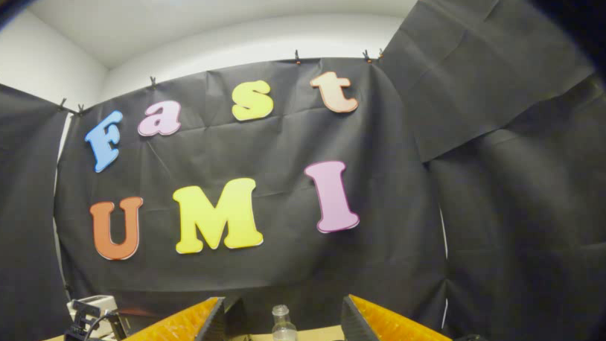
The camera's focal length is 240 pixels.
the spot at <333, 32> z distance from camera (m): 1.822
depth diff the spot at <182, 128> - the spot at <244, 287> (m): 0.256
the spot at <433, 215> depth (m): 0.833
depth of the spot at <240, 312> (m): 0.550
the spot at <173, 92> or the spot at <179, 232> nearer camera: spot at <179, 232>
